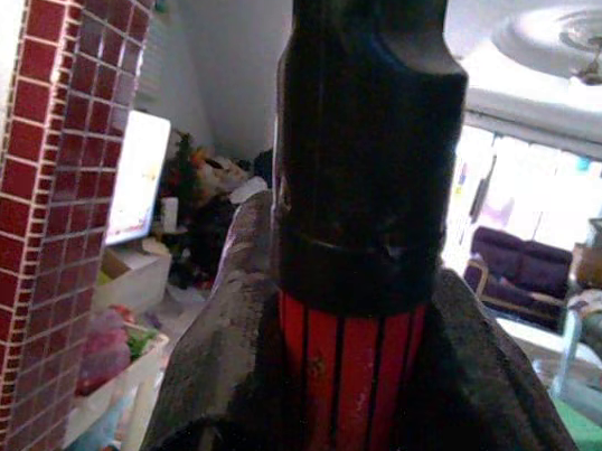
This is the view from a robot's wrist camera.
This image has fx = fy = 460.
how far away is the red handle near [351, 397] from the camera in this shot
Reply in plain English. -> I'd say 62mm.
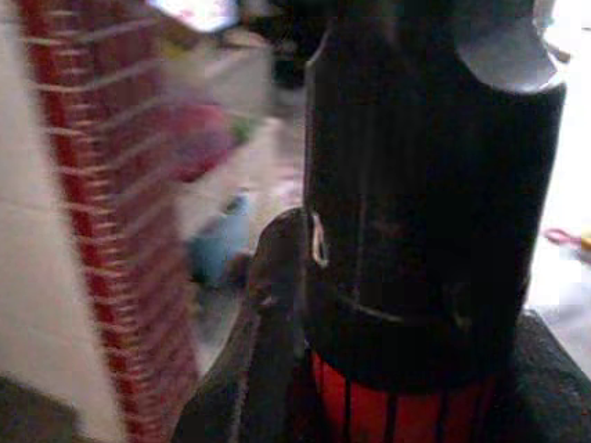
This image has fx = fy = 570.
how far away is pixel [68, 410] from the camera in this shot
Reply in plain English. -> I'd say 936mm.
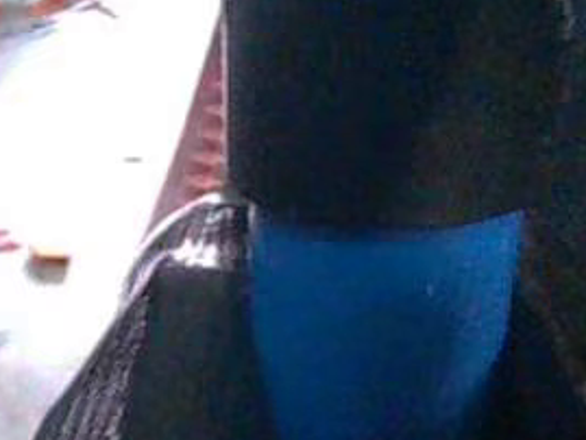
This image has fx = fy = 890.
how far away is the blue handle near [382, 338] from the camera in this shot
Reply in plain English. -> I'd say 63mm.
